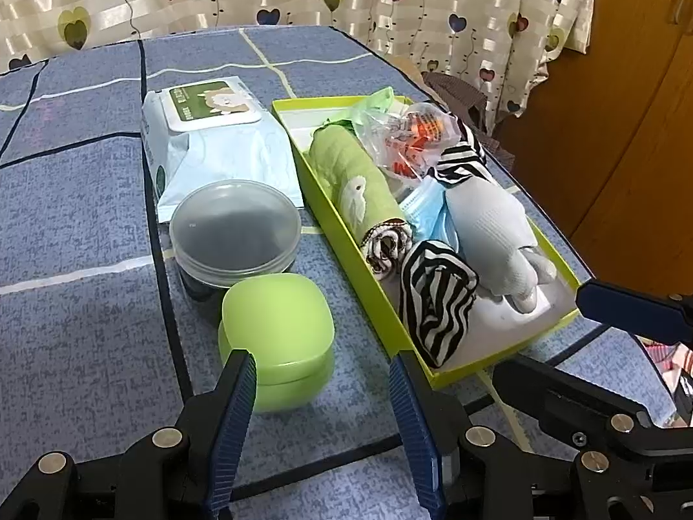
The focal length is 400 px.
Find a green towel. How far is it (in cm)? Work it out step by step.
Location: (352, 181)
Opposite edges: (338, 210), (385, 182)
Apparent size = √((385 − 338)² + (210 − 182)²) = 55 px
Real size ≈ 3.5 cm
Distance = focal length × real size ÷ apparent size = 400 × 3.5 ÷ 55 = 25.5 cm
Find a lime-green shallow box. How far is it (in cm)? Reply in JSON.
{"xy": [298, 114], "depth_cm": 36.4}
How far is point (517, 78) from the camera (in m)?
0.87
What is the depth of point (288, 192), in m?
0.26
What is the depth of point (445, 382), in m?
0.21
